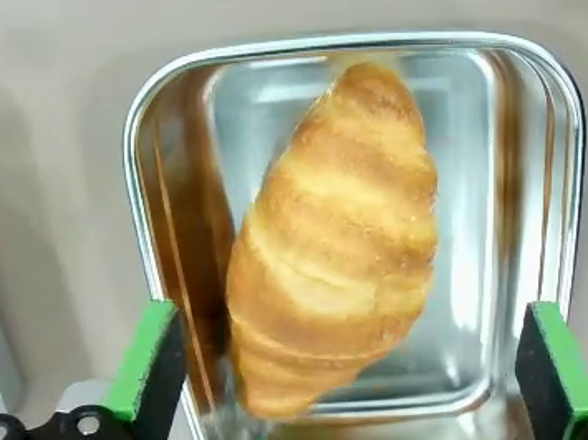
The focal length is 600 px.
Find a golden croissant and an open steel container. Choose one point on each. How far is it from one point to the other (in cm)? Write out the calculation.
Golden croissant: at (333, 235), depth ≈ 17.4 cm
Open steel container: at (549, 217), depth ≈ 18.4 cm
Offset across the image ≈ 6.8 cm
Depth offset = 18.4 − 17.4 = 1.0 cm
Straight-line distance = √(offset across the image² + depth offset²) = √(6.8² + 1.0²) = 6.9 cm
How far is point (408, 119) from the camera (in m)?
0.180
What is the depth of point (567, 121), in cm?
16.0
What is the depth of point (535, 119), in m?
0.181
